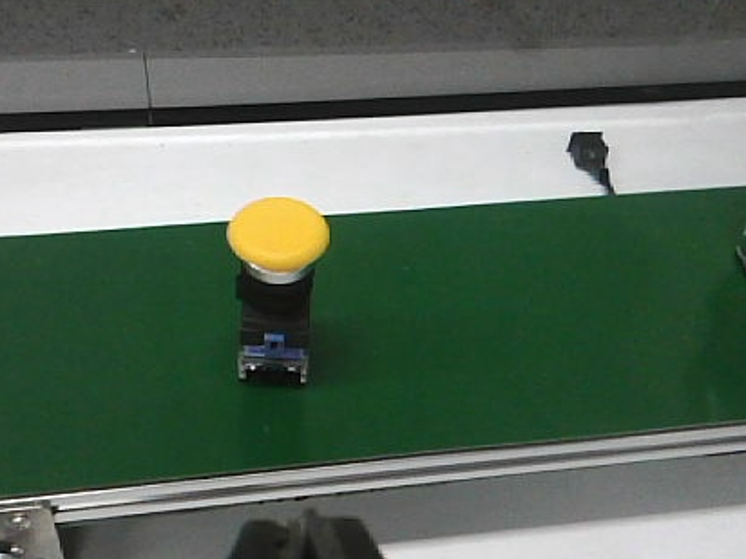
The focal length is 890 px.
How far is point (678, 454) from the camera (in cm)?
38.4
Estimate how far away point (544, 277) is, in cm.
42.4
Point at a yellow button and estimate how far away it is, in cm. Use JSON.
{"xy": [277, 234], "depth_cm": 32.1}
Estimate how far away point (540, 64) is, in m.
0.61
